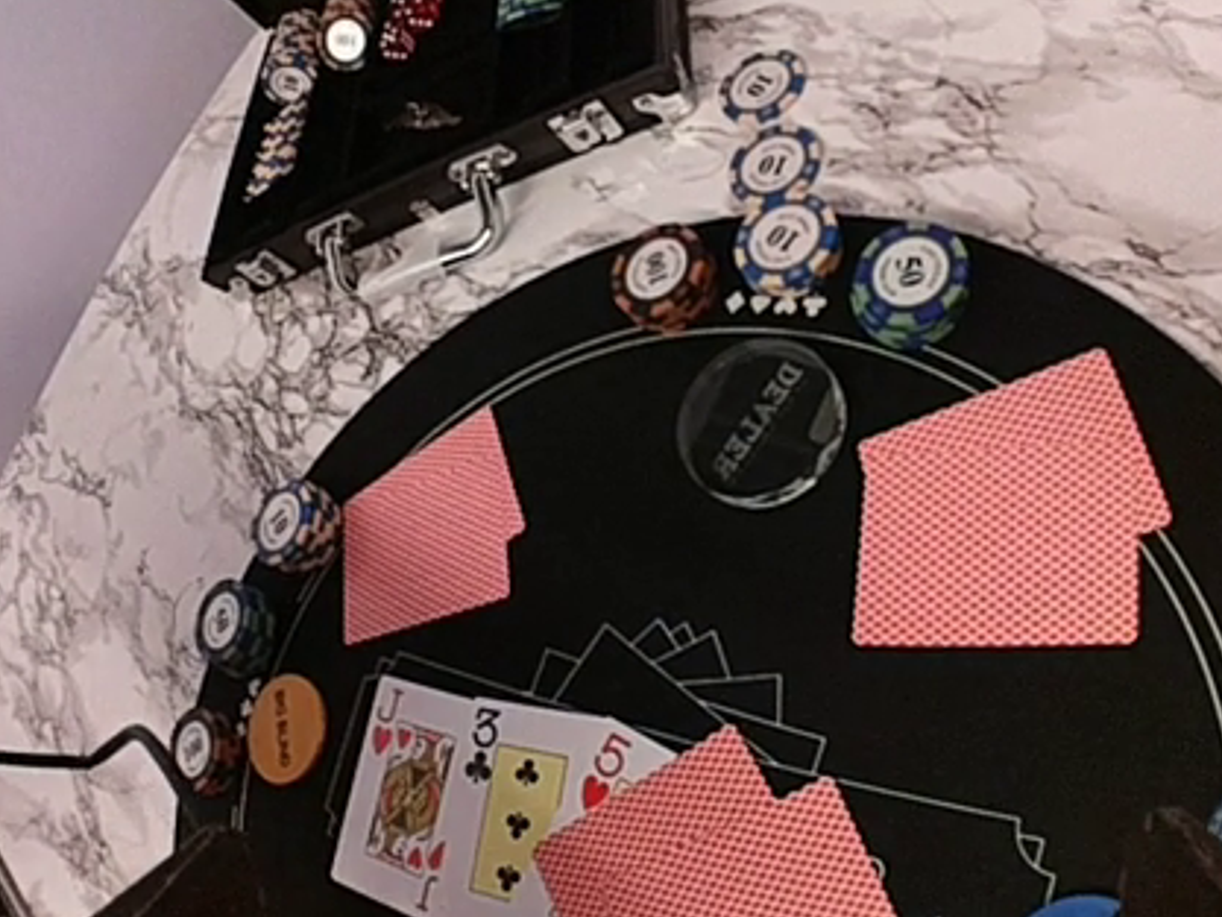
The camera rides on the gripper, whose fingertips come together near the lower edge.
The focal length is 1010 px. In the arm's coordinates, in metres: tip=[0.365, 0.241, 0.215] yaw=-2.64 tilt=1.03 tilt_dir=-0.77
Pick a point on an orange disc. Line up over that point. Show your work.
Orange disc: pixel (288, 713)
Going straight down, the gripper lands at: (1009, 875)
Offset right in the picture ≈ -0.291 m
Offset up in the picture ≈ 0.070 m
Picture right, in the arm's axes = (cos(yaw), sin(yaw)) = (cos(-2.64), sin(-2.64)) = (-0.877, -0.481)
Picture up, in the arm's axes = (-sin(yaw), cos(yaw)) = (0.481, -0.877)
Move = offset right * picture right + offset up * picture up = -0.291 * (-0.877, -0.481) + 0.070 * (0.481, -0.877) = (0.289, 0.079) m
Target = tip + move = (0.365, 0.241) + (0.289, 0.079) = (0.654, 0.320) m
Distance to move = sqrt(0.289^2 + 0.079^2) = 0.300 m
Already lined up (within 0.02 m)? 0.300 >= 0.02, so no
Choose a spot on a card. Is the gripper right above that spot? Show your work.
Card: pixel (394, 836)
Going straight down, the gripper lands at: (1009, 875)
Offset right in the picture ≈ -0.228 m
Offset up in the picture ≈ 0.019 m
Picture right, in the arm's axes = (cos(yaw), sin(yaw)) = (cos(-2.64), sin(-2.64)) = (-0.877, -0.481)
Picture up, in the arm's axes = (-sin(yaw), cos(yaw)) = (0.481, -0.877)
Move = offset right * picture right + offset up * picture up = -0.228 * (-0.877, -0.481) + 0.019 * (0.481, -0.877) = (0.209, 0.093) m
Target = tip + move = (0.365, 0.241) + (0.209, 0.093) = (0.574, 0.334) m
Distance to move = sqrt(0.209^2 + 0.093^2) = 0.229 m
Lined up (within 0.02 m)? 0.229 >= 0.02, so no
